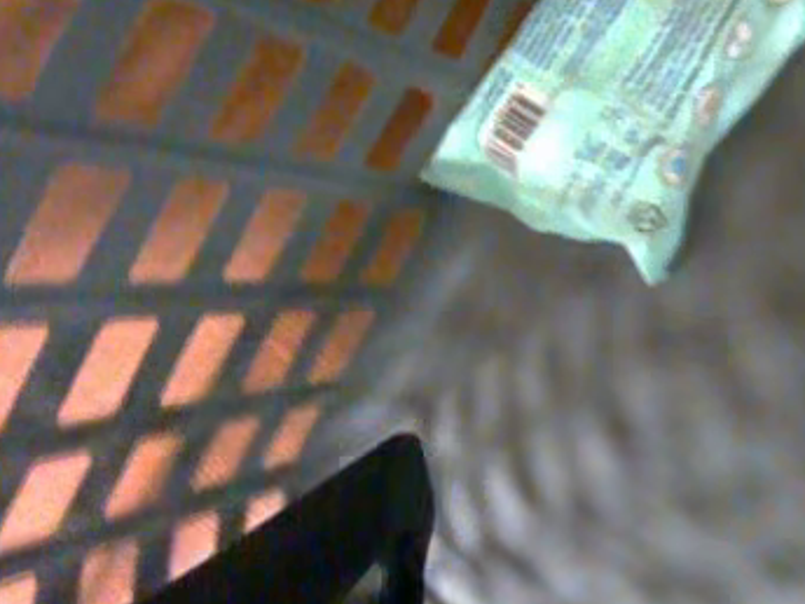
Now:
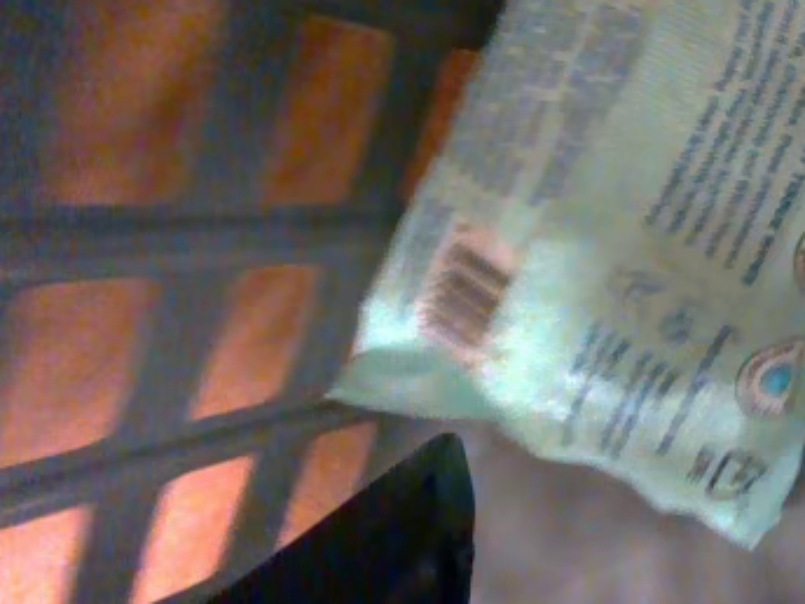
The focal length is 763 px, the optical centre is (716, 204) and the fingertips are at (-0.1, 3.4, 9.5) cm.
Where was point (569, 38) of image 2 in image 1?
out of view
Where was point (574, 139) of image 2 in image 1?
[587, 44]
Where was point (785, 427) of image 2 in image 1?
[678, 196]
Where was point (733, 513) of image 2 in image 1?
[645, 246]
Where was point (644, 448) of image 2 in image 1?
[606, 199]
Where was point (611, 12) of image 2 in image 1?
out of view
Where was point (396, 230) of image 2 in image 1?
[478, 84]
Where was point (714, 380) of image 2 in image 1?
[647, 162]
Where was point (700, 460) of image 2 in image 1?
[635, 207]
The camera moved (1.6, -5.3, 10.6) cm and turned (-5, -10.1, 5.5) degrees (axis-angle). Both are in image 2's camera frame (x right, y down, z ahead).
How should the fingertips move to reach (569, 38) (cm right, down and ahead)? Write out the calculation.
In image 1: out of view, so can't triangulate
Depth ≈ 10.5 cm
Right of the camera = (x − centre x) × depth ÷ focal length = (569 − 716) × 10.5 ÷ 763 = -2.0 cm
Down from the camera = (y − centre y) × depth ÷ focal length = (38 − 204) × 10.5 ÷ 763 = -2.3 cm
From the fingertips = (right, down, depth) − fingertips = (-2.0, -2.3, 10.5) − (-0.1, 3.4, 9.5) = (-1.9, -5.7, 1.0) cm
Is that point where the fingertips would close? no
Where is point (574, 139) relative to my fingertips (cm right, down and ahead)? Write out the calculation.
In image 1: (587, 44)
Lens distortion: small
Without the rotation = (587, 44) rotated by (5, 10.1, -5.5) degrees = (703, -17)
Shift in y = -17 − 139 = -156 px
Pixels from centre = -17 − 204 = -221 px
Depth = (focal length × move down − pixels from centre × move ahead) ÷ shift = (763 × (-5.3) − (-221) × 10.6) ÷ (-156) = (-4043.9 − (-2342.6)) ÷ (-156) = -1701.3 ÷ (-156) = 10.9 cm
Right of the camera = (x − centre x) × depth ÷ focal length = (574 − 716) × 10.9 ÷ 763 = -2.0 cm
Down from the camera = (y − centre y) × depth ÷ focal length = (139 − 204) × 10.9 ÷ 763 = -0.9 cm
From the fingertips = (right, down, depth) − fingertips = (-2.0, -0.9, 10.9) − (-0.1, 3.4, 9.5) = (-1.9, -4.3, 1.4) cm
Is that point where the fingertips would close? no
